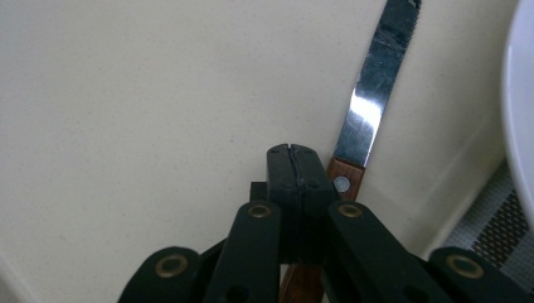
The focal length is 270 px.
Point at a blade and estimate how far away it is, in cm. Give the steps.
Location: (392, 37)
Edges: (361, 72), (393, 84)
Apparent size = √((393 − 361)² + (84 − 72)²) = 34 px
Real size ≈ 1.4 cm
Depth = focal length × real size / apparent size = 270 × 1.4 / 34 = 11.1 cm
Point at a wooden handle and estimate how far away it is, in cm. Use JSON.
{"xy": [341, 168], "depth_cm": 9.5}
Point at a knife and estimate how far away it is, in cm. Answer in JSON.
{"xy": [301, 288], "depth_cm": 9.2}
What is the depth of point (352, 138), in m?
0.11
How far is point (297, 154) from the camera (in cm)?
9.2
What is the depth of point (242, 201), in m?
0.12
